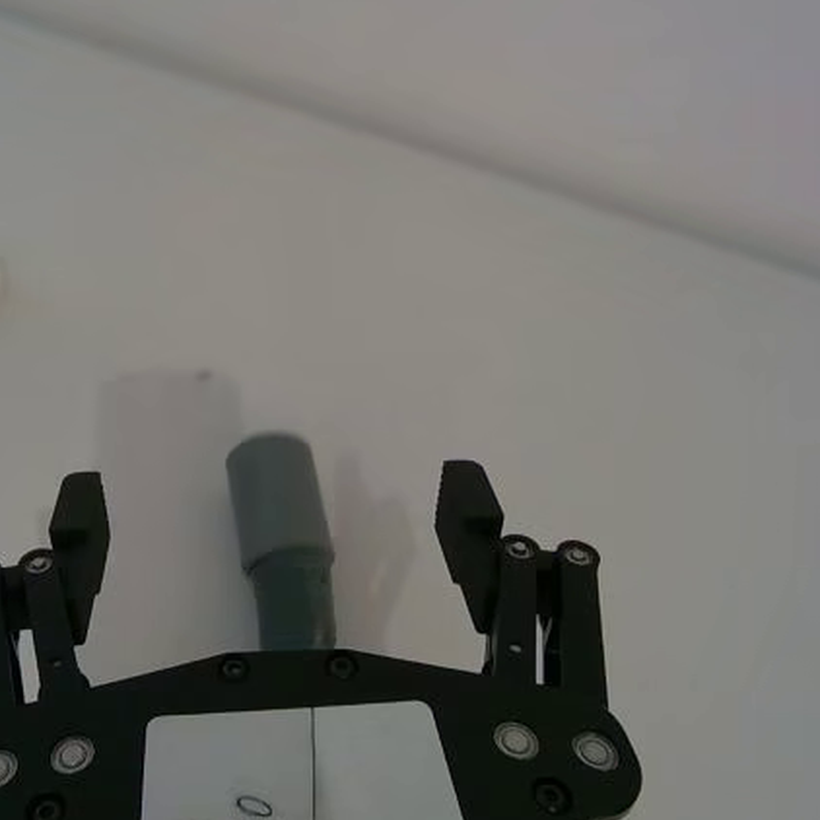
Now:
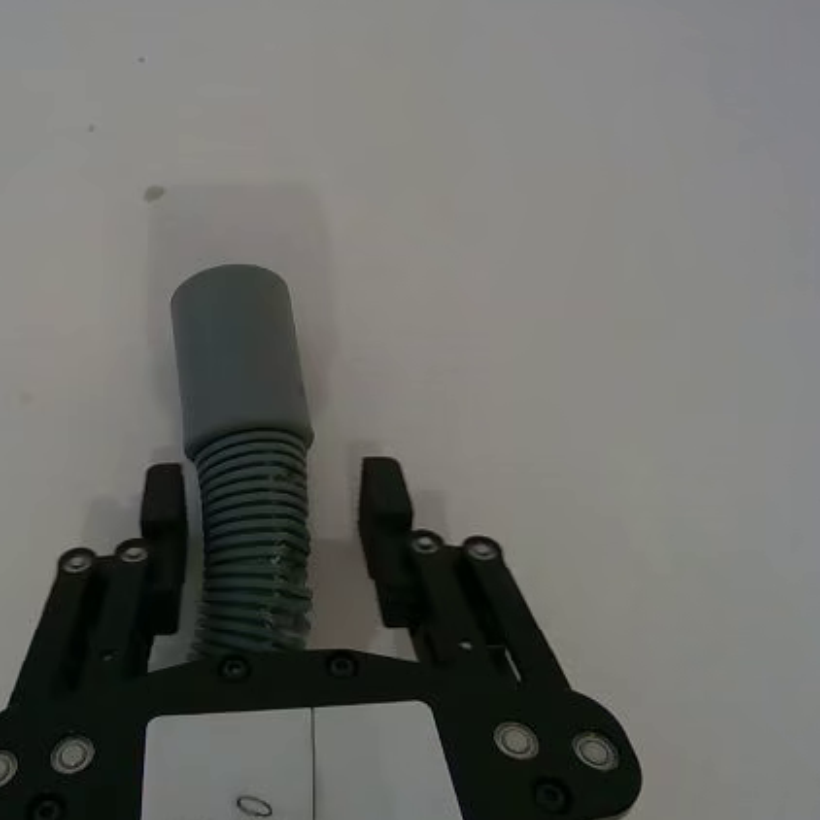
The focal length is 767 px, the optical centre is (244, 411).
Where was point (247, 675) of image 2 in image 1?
on the gripper
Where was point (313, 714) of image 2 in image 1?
on the gripper
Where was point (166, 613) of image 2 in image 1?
hidden
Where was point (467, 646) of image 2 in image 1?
on the gripper
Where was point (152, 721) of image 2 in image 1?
on the gripper
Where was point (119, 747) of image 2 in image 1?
on the gripper
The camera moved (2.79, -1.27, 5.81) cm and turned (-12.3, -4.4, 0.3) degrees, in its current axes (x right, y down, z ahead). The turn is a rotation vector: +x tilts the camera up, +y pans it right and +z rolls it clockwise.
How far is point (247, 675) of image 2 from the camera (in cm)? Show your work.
Match in image 1: it moves with the camera, so can't triangulate
Depth by eye: about 11.6 cm
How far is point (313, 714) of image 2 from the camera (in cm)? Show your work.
Match in image 1: it moves with the camera, so can't triangulate
Depth by eye: about 10.9 cm
